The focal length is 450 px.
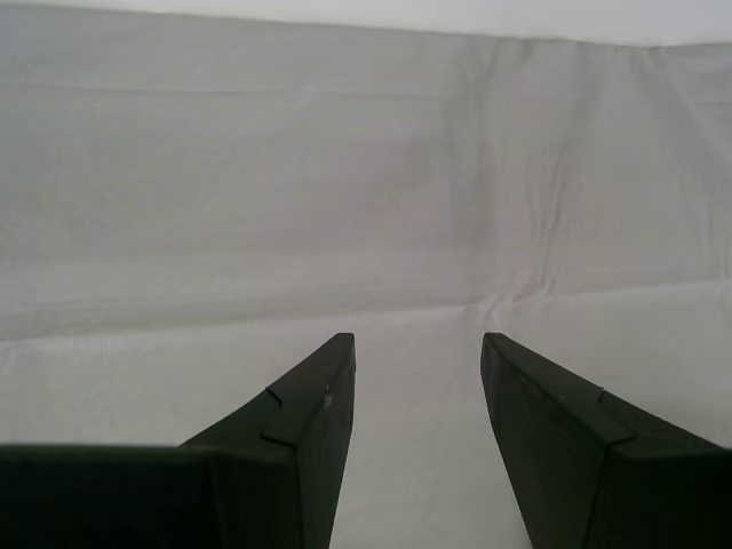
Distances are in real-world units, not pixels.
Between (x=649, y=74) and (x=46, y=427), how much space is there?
516mm

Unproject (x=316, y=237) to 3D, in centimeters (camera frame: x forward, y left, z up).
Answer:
(29.6, 3.9, 2.7)

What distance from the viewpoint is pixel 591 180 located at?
13.70 inches

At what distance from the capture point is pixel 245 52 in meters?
0.328

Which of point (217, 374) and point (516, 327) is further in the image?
point (516, 327)

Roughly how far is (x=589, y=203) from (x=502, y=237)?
0.268 feet

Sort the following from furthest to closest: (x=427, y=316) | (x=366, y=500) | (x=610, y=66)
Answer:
(x=610, y=66) > (x=427, y=316) > (x=366, y=500)

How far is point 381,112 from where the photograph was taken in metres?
0.333

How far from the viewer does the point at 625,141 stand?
366 millimetres

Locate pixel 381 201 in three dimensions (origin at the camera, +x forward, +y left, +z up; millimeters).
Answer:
(311, -4, 53)

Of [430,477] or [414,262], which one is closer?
[430,477]

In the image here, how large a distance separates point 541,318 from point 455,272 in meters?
0.067

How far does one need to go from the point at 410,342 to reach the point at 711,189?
291 millimetres

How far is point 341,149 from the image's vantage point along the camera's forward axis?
1.044ft

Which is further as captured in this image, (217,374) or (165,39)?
(165,39)

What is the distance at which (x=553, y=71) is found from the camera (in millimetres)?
369

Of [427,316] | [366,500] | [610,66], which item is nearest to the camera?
[366,500]

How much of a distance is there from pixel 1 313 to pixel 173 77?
0.186 metres

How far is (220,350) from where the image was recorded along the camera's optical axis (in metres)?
0.265

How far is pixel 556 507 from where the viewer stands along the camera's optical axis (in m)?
0.070

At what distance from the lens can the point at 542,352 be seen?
0.297 meters

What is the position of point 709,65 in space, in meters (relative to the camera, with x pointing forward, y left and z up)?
(0.409, -0.308, 0.196)

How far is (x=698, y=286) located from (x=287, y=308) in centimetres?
30.3
